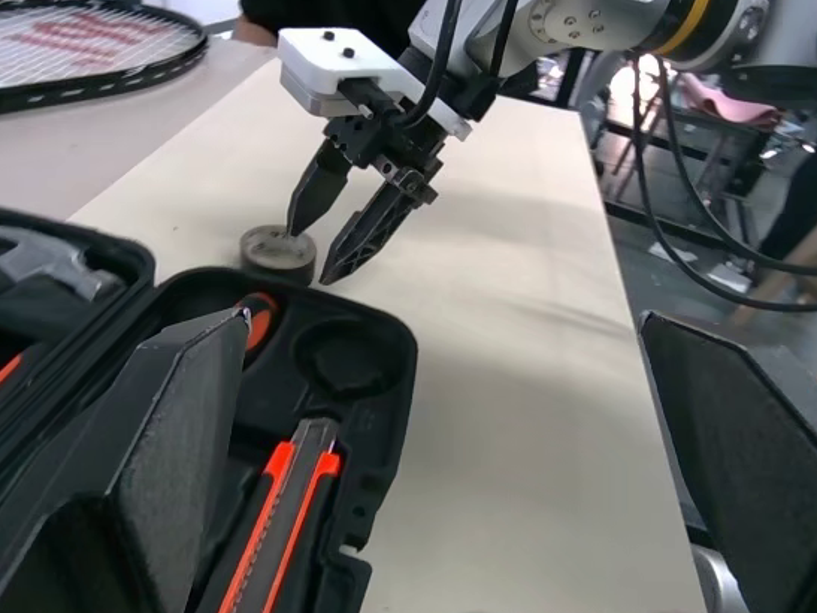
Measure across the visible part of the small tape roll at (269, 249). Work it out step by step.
Real span: about 4.5 cm
Endpoints: (241, 243), (315, 261)
Span in pixels = sqrt((315 - 241)^2 + (261 - 243)^2) = 76 px
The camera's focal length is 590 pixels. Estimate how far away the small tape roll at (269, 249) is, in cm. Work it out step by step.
Distance from the camera = focal length * real span / span in pixels = 590 * 4.5 / 76 = 34.9 cm
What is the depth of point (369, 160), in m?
0.307
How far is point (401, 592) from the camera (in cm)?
22.4
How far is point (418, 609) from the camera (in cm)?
22.0
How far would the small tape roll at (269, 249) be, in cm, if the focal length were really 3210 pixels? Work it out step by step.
Distance from the camera = focal length * real span / span in pixels = 3210 * 4.5 / 76 = 190.1 cm
